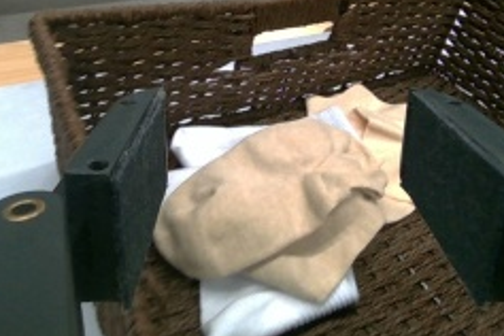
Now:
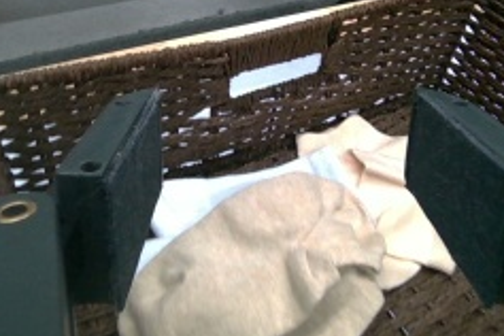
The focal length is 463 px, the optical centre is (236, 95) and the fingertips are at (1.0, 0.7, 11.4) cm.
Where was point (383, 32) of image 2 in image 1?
[387, 9]
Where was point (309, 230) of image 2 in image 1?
[322, 161]
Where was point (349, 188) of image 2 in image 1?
[355, 137]
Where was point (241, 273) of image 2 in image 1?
[264, 191]
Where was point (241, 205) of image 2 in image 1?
[262, 140]
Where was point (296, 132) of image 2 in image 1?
[306, 96]
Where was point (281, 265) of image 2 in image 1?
[299, 185]
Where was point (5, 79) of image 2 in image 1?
[70, 12]
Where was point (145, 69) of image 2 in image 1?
[184, 18]
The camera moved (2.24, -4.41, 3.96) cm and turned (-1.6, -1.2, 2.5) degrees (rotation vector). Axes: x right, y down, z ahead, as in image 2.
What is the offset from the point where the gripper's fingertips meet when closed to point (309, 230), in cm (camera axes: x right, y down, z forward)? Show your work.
In image 1: (322, 161)
Lens distortion: small
Without the rotation = (322, 161) rotated by (1.6, 1.2, -2.5) degrees = (334, 144)
Disparity in y = 144 - 230 = -86 px
Pixels from centre = 144 - 95 = 49 px
Depth = (focal length × move down - pixels from centre × move ahead) / disparity = (463 × (-4.41) - 49 × 3.96) / (-86) = (-2041.83 - 194.04) / (-86) = -2235.87 / (-86) = 26.0 cm
Right of the camera = (x - centre x) × depth / focal length = (309 - 236) × 26.0 / 463 = 4.1 cm
Down from the camera = (y - centre y) × depth / focal length = (230 - 95) × 26.0 / 463 = 7.6 cm
Offset = (right, down, depth) - fingertips = (4.1, 7.6, 26.0) - (1.0, 0.7, 11.4) = (3.1, 6.9, 14.6) cm
If I closed now, would that point be between the fingertips? no
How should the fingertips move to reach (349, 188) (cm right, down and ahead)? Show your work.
In image 1: (355, 137)
Lens distortion: small
Without the rotation = (355, 137) rotated by (1.6, 1.2, -2.5) degrees = (367, 119)
Disparity in y = 119 - 188 = -69 px
Pixels from centre = 119 - 95 = 24 px
Depth = (focal length × move down - pixels from centre × move ahead) / disparity = (463 × (-4.41) - 24 × 3.96) / (-69) = (-2041.83 - 95.04) / (-69) = -2136.87 / (-69) = 31.0 cm
Right of the camera = (x - centre x) × depth / focal length = (349 - 236) × 31.0 / 463 = 7.6 cm
Down from the camera = (y - centre y) × depth / focal length = (188 - 95) × 31.0 / 463 = 6.2 cm
Offset = (right, down, depth) - fingertips = (7.6, 6.2, 31.0) - (1.0, 0.7, 11.4) = (6.6, 5.5, 19.6) cm
If I closed now, would that point be between the fingertips? no
